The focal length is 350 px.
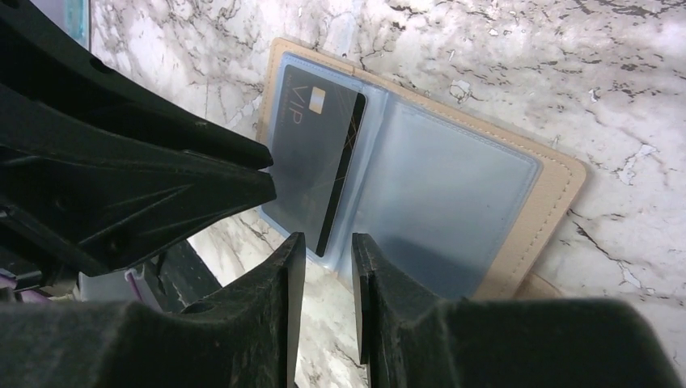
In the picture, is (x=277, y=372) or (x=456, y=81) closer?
(x=277, y=372)

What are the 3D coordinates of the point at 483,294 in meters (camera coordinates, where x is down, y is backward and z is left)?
(0.037, -0.131, -0.052)

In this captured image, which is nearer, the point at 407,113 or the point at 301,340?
the point at 407,113

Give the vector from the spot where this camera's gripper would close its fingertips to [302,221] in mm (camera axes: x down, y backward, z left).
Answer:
(-5, -37, 16)

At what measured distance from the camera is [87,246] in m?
0.139

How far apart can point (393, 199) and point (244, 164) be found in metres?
0.075

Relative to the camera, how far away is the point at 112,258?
15.0 cm

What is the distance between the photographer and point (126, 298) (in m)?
0.495

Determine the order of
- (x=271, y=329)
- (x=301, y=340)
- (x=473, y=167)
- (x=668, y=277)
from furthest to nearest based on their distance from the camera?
(x=301, y=340) → (x=473, y=167) → (x=668, y=277) → (x=271, y=329)

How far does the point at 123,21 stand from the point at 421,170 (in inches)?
14.53

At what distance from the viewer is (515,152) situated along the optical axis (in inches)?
4.72

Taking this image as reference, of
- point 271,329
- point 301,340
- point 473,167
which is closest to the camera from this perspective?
point 271,329

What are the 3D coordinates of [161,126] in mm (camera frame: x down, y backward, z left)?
(-30, -149, 79)

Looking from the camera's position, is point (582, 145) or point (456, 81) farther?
point (456, 81)

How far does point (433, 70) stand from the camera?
136 millimetres

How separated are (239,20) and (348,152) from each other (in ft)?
0.414

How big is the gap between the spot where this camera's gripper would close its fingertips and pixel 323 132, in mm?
52

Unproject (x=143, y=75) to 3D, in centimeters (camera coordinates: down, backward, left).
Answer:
(-11.7, -33.7, 19.6)

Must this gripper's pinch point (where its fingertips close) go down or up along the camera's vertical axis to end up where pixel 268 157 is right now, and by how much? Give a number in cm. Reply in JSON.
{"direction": "up", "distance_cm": 3.8}

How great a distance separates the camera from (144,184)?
5.50 inches

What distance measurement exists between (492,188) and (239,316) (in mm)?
99

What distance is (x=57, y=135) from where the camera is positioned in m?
0.112

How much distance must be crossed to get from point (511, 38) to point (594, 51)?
2.5 cm

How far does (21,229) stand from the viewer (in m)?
0.124

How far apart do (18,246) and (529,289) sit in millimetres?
193

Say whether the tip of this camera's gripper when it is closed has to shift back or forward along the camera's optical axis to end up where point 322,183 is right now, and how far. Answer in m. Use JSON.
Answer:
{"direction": "forward", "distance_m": 0.023}

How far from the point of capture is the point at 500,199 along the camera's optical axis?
0.125 m
